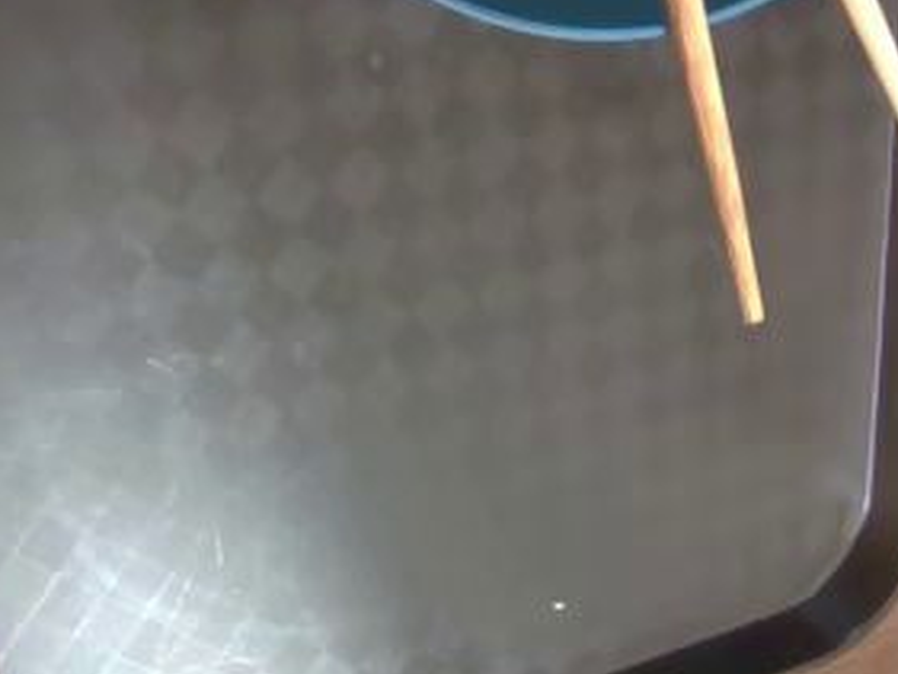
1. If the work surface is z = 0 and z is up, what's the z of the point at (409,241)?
0.0 cm
